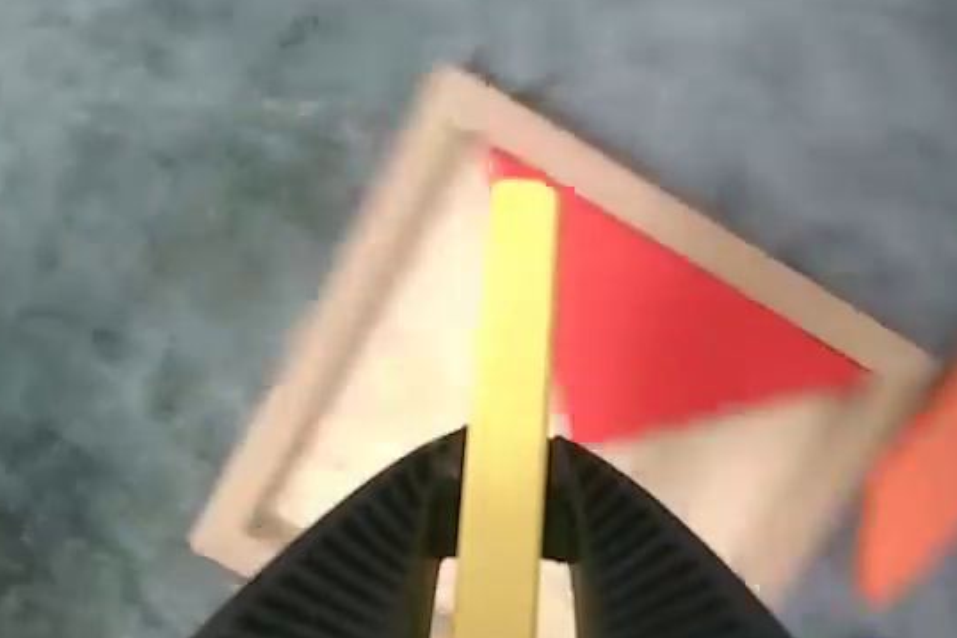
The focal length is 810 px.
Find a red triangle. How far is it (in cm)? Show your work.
Location: (664, 329)
Endpoints: (614, 440), (712, 275)
Apparent size = sqrt((712 - 614)**2 + (440 - 275)**2) = 192 px
Real size ~ 4.2 cm
Depth = focal length * real size / apparent size = 810 * 4.2 / 192 = 17.7 cm
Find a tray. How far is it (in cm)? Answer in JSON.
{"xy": [313, 382], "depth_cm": 17.7}
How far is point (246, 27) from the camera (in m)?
0.17
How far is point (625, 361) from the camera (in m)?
0.17
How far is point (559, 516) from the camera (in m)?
0.11
